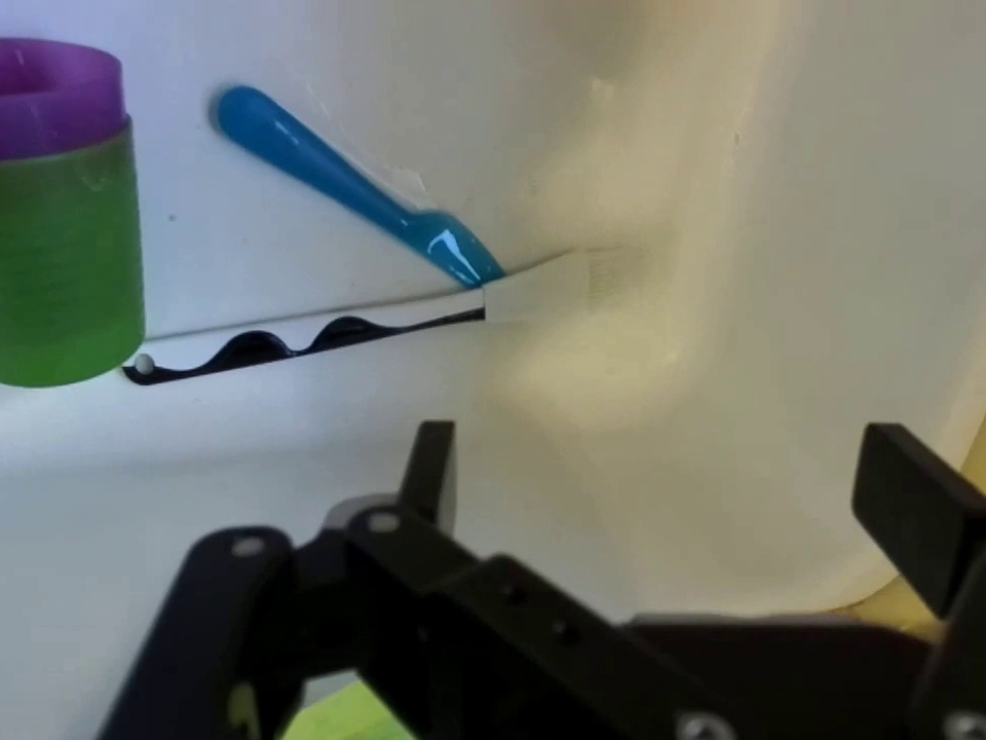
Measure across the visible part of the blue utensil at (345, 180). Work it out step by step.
Real size ≈ 14.9 cm
Endpoints: (220, 99), (497, 278)
Size in pixels = sqrt((497 - 220)^2 + (278 - 99)^2) = 330 px
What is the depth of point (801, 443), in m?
0.394
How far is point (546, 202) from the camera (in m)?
0.381
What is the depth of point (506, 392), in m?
0.414
